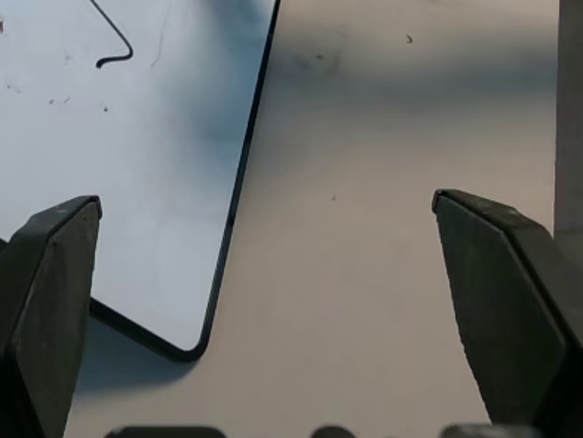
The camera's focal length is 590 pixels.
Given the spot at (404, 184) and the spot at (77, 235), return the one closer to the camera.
The spot at (77, 235)

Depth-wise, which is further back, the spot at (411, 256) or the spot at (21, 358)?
The spot at (411, 256)

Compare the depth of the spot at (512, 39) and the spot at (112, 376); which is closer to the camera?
The spot at (112, 376)

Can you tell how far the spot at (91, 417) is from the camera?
~225 millimeters

